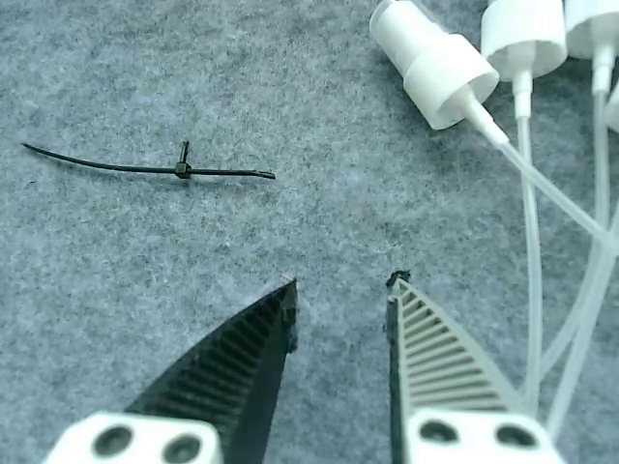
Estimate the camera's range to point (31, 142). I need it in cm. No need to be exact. It's 18 centimeters away.
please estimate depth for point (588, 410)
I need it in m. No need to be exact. That's 0.12 meters.
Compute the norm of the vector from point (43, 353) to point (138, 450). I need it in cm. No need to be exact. Best guess: 11 centimeters.
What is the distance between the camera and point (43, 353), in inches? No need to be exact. Looks like 6 inches.
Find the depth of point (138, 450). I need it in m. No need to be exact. It's roughly 0.07 meters from the lens.
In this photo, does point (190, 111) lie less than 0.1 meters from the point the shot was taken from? no
